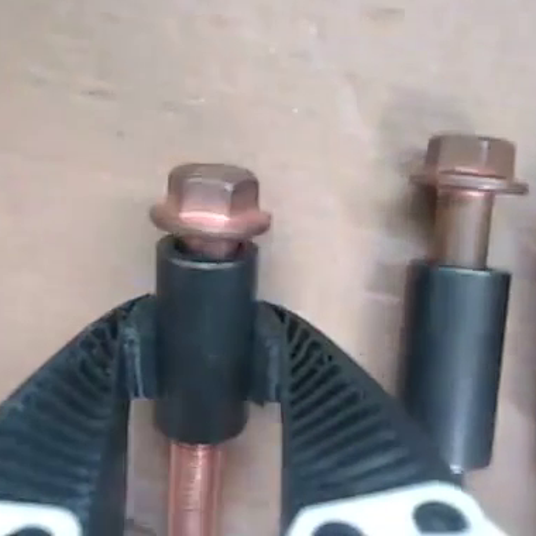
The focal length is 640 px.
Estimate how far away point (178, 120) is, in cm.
14.2
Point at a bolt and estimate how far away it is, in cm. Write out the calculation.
Location: (469, 168)
Endpoints: (461, 265), (476, 136)
Span in the image = sqrt((476 - 461)**2 + (265 - 136)**2) = 130 px
True span ~ 2.4 cm
Depth = focal length * true span / span in the image = 640 * 2.4 / 130 = 11.8 cm
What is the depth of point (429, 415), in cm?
11.9
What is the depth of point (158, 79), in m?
0.143
